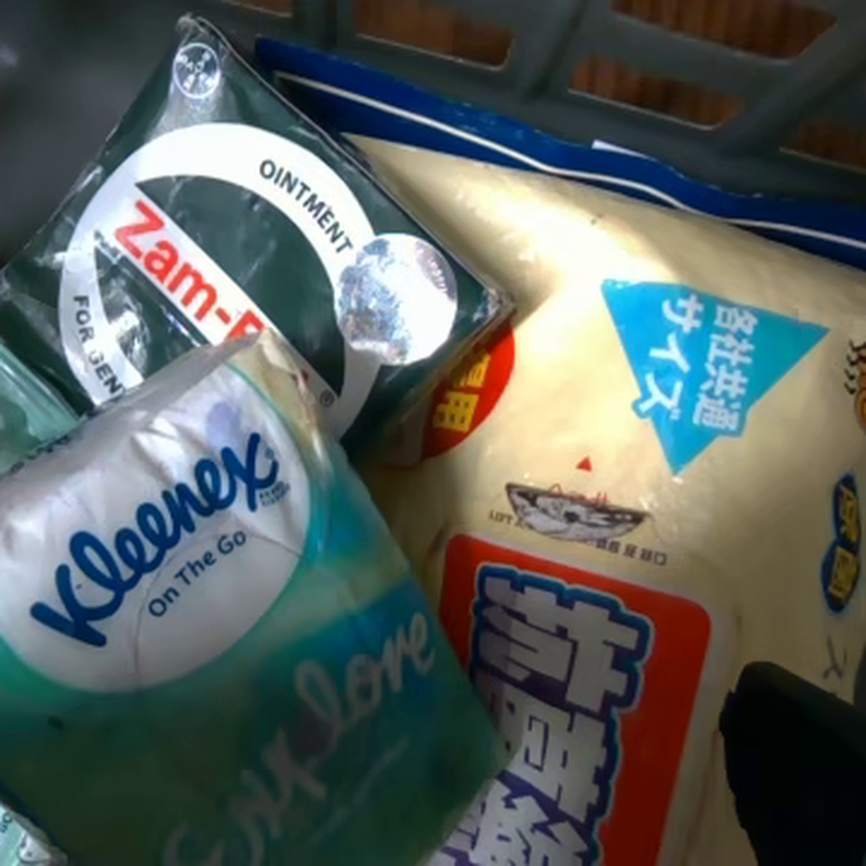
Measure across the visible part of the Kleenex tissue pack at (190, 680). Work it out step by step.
Actual size ≈ 4.7 cm
Edges: (6, 801), (396, 547)
Size in pixels = √((396 - 6)² + (801 - 547)²) = 465 px
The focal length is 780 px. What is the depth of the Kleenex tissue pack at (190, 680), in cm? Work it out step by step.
Distance = focal length · actual size / size in pixels = 780 · 4.7 / 465 = 7.9 cm
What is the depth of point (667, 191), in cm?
13.3
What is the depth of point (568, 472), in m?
0.114
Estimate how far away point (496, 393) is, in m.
0.118
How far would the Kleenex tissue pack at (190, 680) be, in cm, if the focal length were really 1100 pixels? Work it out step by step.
Distance = focal length · actual size / size in pixels = 1100 · 4.7 / 465 = 11.1 cm
